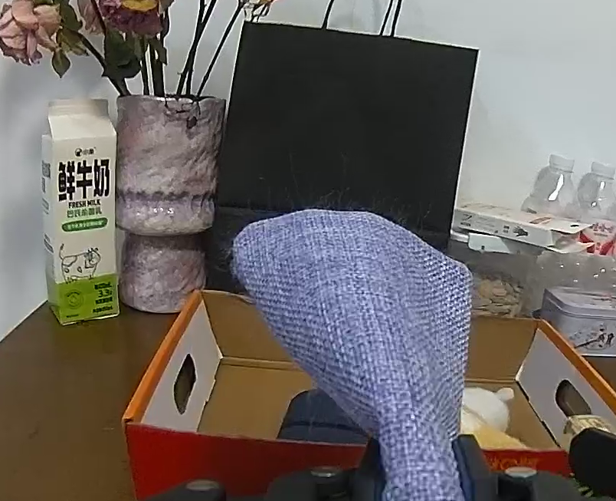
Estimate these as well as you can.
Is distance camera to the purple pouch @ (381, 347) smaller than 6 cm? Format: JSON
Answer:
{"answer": false}
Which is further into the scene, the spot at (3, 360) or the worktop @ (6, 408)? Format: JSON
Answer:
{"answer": "spot at (3, 360)"}
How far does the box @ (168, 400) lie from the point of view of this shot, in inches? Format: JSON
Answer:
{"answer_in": 14.6}
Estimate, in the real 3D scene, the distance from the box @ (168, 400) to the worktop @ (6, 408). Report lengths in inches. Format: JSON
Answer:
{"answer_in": 6.8}
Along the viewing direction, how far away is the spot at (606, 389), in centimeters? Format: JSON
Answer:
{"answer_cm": 37.6}
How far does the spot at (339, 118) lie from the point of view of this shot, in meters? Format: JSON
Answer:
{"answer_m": 0.592}
